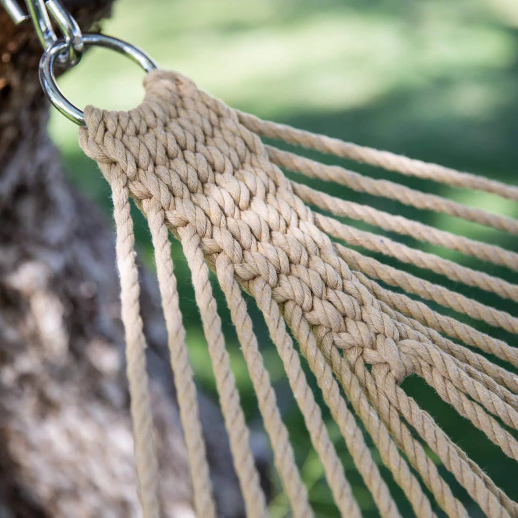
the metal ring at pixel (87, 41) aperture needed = 5.3 centimetres.
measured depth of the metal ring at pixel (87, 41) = 52.1 centimetres.
